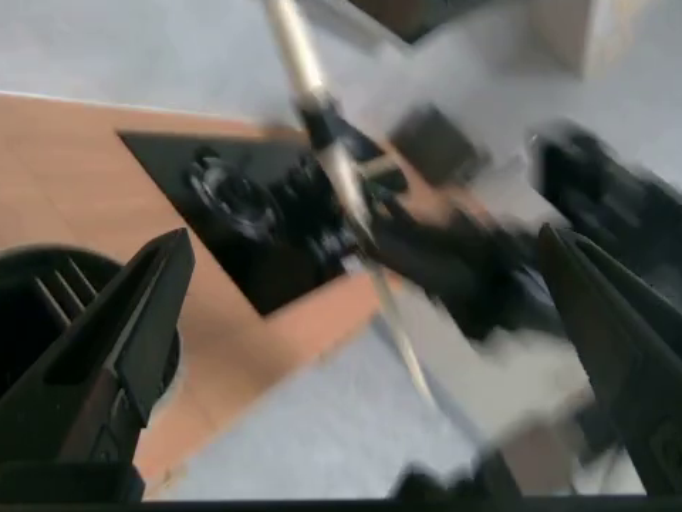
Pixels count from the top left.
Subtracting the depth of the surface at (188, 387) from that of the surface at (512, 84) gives one hundred thirty-three centimetres.
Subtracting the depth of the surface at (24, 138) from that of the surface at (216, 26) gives eighteen centimetres.
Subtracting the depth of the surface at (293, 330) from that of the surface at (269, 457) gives seventy-six centimetres.
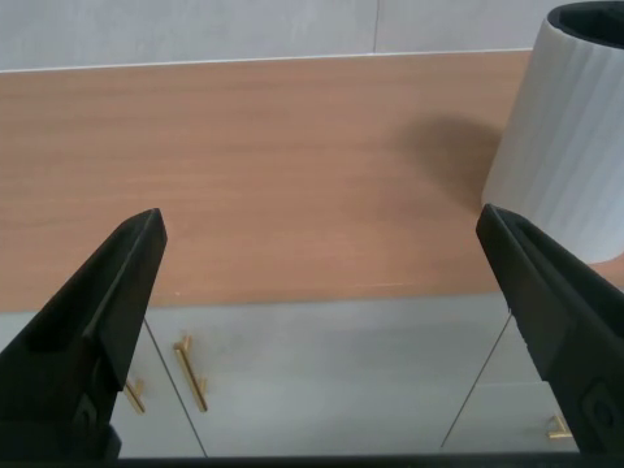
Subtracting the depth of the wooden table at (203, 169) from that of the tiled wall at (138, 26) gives twenty-two centimetres.
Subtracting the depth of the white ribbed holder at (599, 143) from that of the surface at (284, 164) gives twenty-one centimetres.
